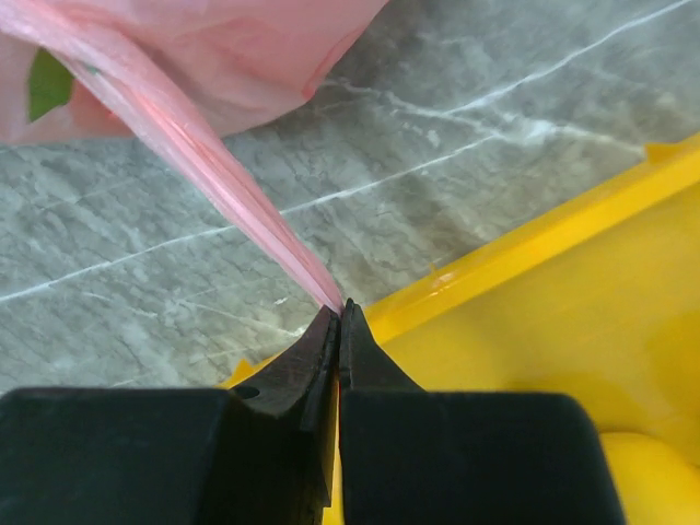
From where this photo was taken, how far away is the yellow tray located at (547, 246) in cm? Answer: Approx. 18.2 centimeters.
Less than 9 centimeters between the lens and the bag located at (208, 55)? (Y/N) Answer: N.
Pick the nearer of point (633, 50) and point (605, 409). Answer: Point (633, 50).
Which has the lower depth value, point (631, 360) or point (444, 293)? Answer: Point (444, 293).
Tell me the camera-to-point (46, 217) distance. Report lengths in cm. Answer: Approx. 24.7 centimeters.
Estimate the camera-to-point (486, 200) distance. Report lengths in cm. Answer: Approx. 23.8 centimeters.
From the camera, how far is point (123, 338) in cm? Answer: Approx. 26.7 centimeters.
